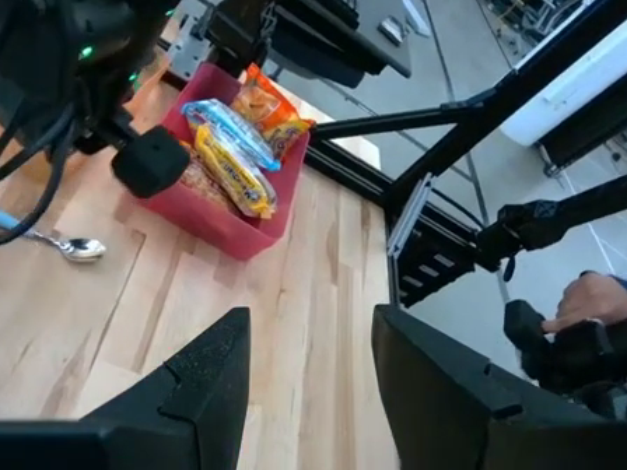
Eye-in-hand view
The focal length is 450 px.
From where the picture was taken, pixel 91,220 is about 465 mm away.
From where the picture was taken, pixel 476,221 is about 965 mm away.
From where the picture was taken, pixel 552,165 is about 4718 mm away.
